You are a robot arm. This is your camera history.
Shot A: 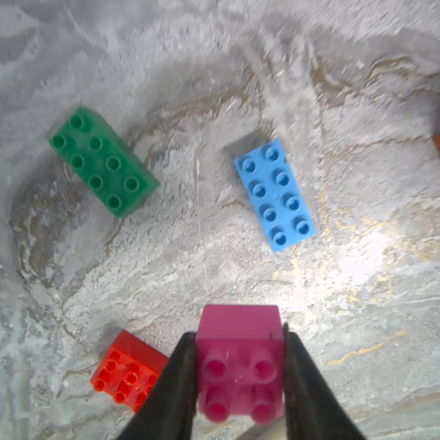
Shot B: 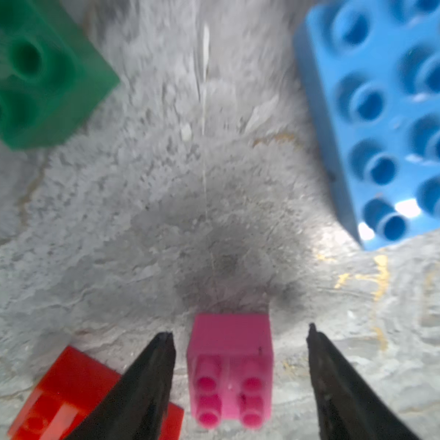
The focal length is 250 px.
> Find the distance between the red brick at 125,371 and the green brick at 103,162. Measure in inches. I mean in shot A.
Roughly 5.3 inches in a straight line.
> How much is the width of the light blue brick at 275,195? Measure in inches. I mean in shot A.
It's about 1.2 inches across.
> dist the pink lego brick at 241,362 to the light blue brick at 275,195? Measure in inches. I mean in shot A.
3.9 inches
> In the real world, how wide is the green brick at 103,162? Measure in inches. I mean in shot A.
Best guess: 1.4 inches.
